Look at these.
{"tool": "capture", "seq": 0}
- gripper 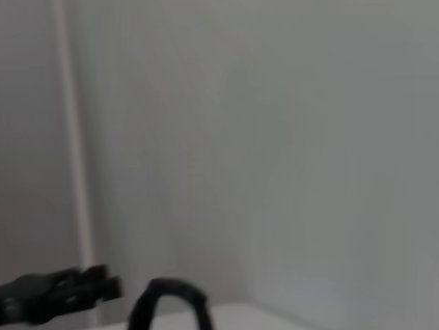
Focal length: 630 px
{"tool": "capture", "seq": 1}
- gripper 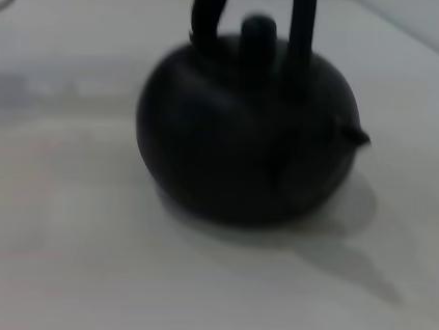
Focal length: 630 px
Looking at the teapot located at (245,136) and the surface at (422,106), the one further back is the surface at (422,106).
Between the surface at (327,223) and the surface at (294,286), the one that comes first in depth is the surface at (294,286).
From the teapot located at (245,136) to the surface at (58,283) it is 0.12 m.
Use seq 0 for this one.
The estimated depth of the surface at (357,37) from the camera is 0.66 m.
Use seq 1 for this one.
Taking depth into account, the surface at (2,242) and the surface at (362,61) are 0.41 m apart.
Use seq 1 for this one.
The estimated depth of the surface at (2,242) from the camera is 0.34 m.
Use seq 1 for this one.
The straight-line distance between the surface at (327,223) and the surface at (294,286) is 0.06 m.
